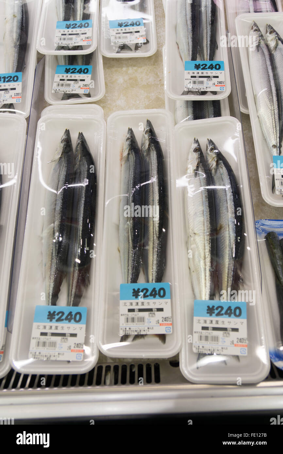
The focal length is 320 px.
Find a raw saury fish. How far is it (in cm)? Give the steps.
Position in the image: (57, 219)
Opposite edges: (52, 305), (67, 129)
Span in the image = sqrt((67 - 52)^2 + (305 - 129)^2) = 177 px
Actual span: about 22.6 cm
Depth = focal length * actual span / span in the image = 320 * 22.6 / 177 = 40.9 cm
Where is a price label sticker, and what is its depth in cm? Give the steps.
Position in the image: (58, 333)
Opposite edges: (34, 359), (82, 307)
Span in the image = sqrt((82 - 34)^2 + (359 - 307)^2) = 71 px
Actual span: about 7.7 cm
Depth = focal length * actual span / span in the image = 320 * 7.7 / 71 = 34.7 cm
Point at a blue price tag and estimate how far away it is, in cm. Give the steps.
Position in the image: (60, 315)
Opposite edges: (34, 314), (86, 315)
Span in the image = sqrt((86 - 34)^2 + (315 - 314)^2) = 52 px
Actual span: about 5.8 cm
Depth = focal length * actual span / span in the image = 320 * 5.8 / 52 = 35.7 cm
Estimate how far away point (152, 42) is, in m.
0.582
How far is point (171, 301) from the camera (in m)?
0.381
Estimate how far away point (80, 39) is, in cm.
53.0
